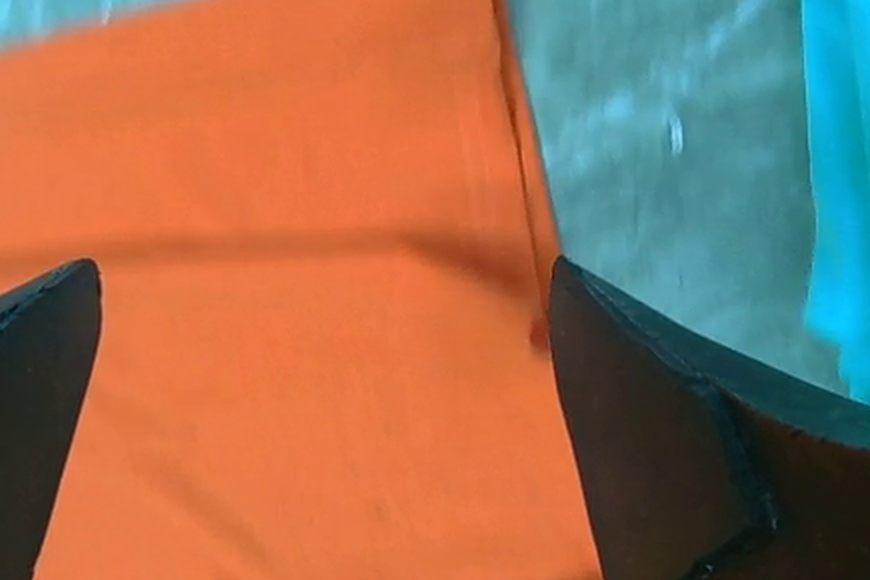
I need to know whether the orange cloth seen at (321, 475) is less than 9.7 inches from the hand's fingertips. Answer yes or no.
Yes.
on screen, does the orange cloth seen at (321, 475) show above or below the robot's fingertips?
Below.
